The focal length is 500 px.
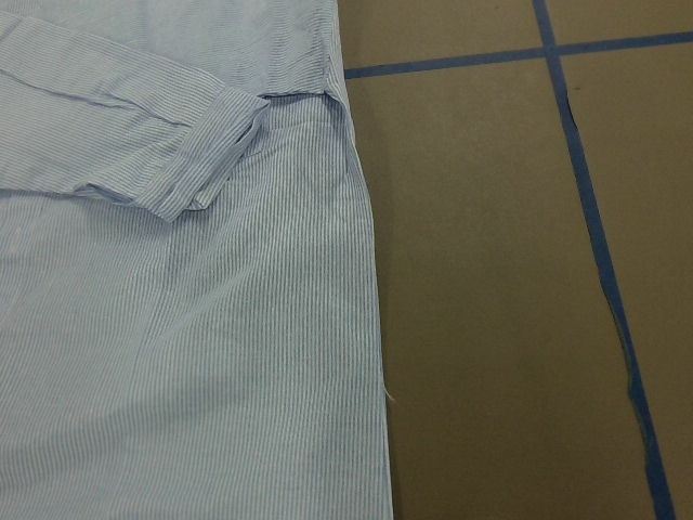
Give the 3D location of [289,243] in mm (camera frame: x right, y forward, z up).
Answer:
(-39, 335, 10)

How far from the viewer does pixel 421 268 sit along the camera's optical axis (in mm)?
327

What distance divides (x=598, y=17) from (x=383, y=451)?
361mm

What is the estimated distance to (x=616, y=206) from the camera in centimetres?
32.9

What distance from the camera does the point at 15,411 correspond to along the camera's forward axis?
310mm

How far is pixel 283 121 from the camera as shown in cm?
38.3

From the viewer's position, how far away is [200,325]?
1.029ft

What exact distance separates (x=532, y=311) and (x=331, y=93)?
0.210 m

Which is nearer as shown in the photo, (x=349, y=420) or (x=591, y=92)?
(x=349, y=420)

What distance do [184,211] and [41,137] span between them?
142 millimetres

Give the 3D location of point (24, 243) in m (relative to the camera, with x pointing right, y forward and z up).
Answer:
(-0.234, 0.362, 0.011)

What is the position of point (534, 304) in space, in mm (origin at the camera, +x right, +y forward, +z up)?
(115, 310, -29)

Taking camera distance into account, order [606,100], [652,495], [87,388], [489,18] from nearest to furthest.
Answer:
1. [652,495]
2. [87,388]
3. [606,100]
4. [489,18]

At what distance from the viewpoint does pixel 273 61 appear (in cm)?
40.5

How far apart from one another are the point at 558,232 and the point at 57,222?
35.2 cm

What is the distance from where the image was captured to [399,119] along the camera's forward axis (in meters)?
0.374

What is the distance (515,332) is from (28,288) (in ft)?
1.075

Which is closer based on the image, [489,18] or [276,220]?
[276,220]

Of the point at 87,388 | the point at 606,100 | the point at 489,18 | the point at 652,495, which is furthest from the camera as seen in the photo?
the point at 489,18

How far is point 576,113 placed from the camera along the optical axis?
35.9 cm

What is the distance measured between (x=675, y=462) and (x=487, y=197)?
186 millimetres

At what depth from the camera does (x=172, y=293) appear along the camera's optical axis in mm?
338
